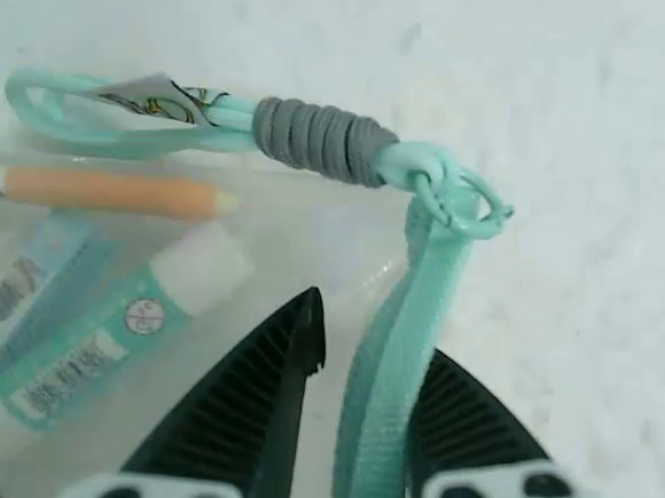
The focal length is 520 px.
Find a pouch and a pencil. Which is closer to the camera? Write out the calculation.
Pouch: at (384, 384), depth ≈ 10.5 cm
Pencil: at (108, 188), depth ≈ 15.6 cm
Depths: 10.5 < 15.6
Closer: pouch
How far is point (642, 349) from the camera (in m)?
0.158
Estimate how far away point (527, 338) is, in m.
0.159
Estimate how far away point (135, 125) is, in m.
0.167
